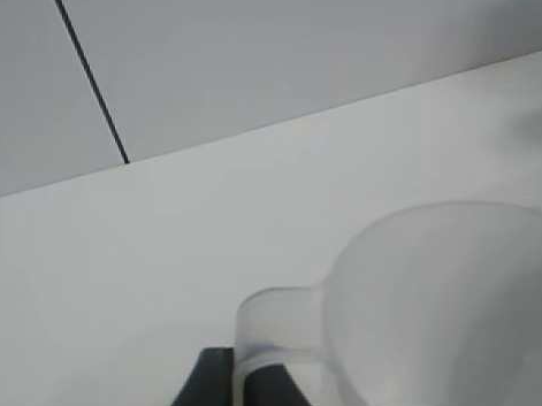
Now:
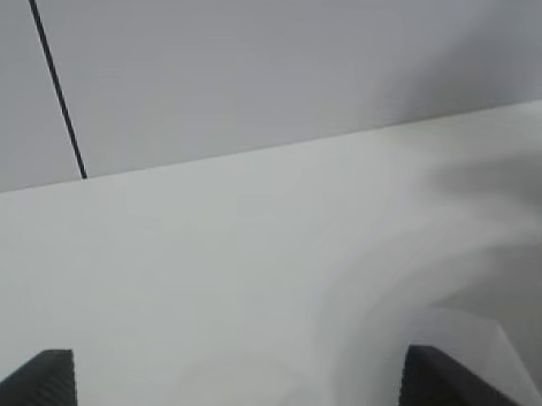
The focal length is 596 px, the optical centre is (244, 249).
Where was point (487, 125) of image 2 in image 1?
out of view
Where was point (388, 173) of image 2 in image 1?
[458, 122]
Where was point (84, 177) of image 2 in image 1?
[127, 163]
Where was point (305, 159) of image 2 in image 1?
[362, 117]
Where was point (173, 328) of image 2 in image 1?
[223, 319]
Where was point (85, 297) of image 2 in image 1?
[130, 290]
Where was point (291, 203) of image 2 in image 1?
[348, 167]
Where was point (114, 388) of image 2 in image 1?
[163, 389]
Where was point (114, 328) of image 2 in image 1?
[161, 322]
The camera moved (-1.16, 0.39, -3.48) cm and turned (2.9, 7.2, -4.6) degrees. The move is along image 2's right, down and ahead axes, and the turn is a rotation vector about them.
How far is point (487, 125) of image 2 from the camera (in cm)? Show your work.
Match in image 1: out of view, so can't triangulate
Depth ≈ 47.6 cm
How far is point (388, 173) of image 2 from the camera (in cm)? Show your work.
Match in image 1: (458, 122)
Lens distortion: small
Without the rotation = (458, 122) rotated by (-2.9, -7.2, 4.6) degrees = (383, 171)
Parallax in x = 383 - 388 = -5 px, too small to triangulate
Depth ≈ 43.1 cm
